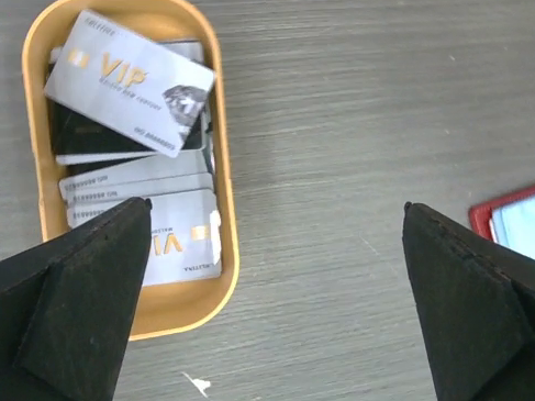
Prompt: Report the distance the tan tray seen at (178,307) lies ahead of the fingertips along the gripper's heading. Report lengths in inches. Just the number.
Response: 1.1

Prompt: How far is the card seen at (123,81) from the end of the gripper fingers? Report lengths in inches. Just the number.
Response: 6.2

Prompt: need to line the fingers up with the tan tray, which way, left or right?
Response: left

